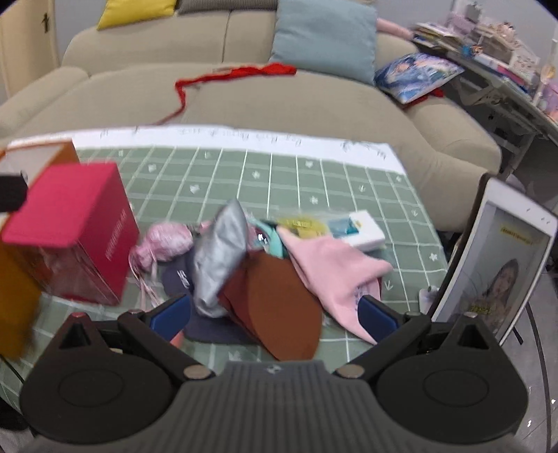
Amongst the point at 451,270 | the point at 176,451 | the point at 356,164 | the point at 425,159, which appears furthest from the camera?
the point at 425,159

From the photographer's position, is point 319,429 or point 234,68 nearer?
point 319,429

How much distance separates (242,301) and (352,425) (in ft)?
0.62

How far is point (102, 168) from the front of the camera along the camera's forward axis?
224mm

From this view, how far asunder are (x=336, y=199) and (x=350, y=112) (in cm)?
40.0

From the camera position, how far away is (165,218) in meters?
0.34

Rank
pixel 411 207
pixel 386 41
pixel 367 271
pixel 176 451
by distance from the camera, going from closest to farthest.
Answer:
pixel 176 451
pixel 367 271
pixel 411 207
pixel 386 41

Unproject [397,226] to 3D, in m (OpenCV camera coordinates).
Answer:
(0.193, -0.014, 0.380)

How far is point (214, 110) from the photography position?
58.4 cm

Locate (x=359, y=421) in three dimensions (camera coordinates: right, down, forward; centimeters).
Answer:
(1.8, 3.9, 4.2)

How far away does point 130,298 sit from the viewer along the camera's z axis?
259mm

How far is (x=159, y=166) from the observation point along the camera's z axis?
41.4 cm

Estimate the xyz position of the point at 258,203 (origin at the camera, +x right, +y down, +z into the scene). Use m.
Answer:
(-0.024, -0.047, 0.377)

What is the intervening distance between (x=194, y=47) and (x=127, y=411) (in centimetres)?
124.4

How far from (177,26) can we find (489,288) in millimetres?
1330

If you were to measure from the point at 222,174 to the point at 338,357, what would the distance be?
1.047 ft

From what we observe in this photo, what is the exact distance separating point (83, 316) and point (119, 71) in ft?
3.99

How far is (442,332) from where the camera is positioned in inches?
3.19

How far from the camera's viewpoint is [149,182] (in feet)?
1.26

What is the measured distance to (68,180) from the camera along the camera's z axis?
20.8 centimetres

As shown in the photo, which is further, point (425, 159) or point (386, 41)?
point (386, 41)

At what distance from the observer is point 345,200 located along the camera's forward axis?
0.41m
